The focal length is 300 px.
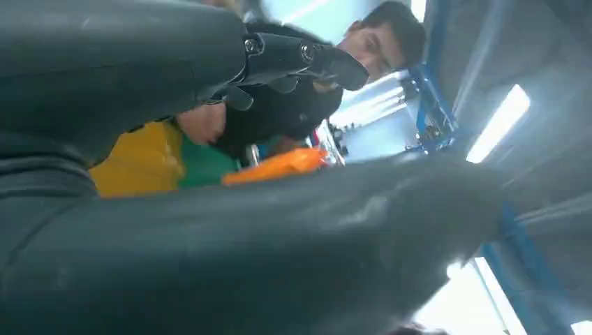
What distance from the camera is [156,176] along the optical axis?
560 mm

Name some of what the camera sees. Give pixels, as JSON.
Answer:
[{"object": "standing bottle", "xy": [276, 167]}]
